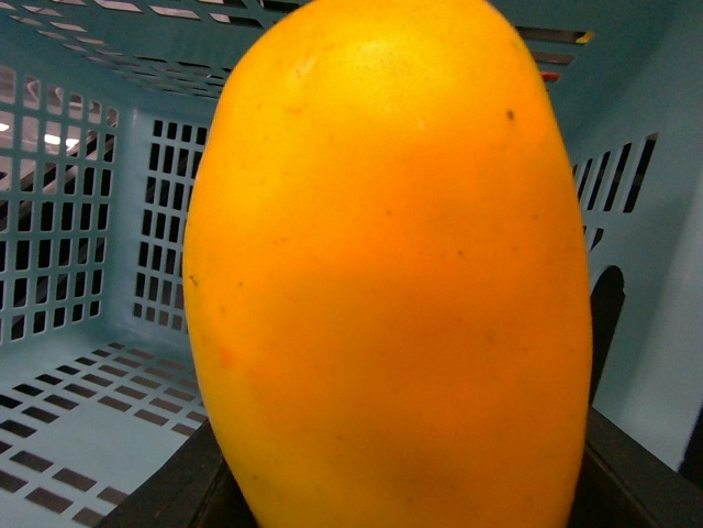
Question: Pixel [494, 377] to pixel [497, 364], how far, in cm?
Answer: 0.2 centimeters

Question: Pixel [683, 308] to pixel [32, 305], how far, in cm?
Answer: 35.8 centimeters

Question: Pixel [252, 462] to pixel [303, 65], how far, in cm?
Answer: 5.7 centimeters

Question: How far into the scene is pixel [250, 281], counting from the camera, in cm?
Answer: 6.0 centimeters

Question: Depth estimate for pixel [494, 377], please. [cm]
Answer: 6.0 centimeters

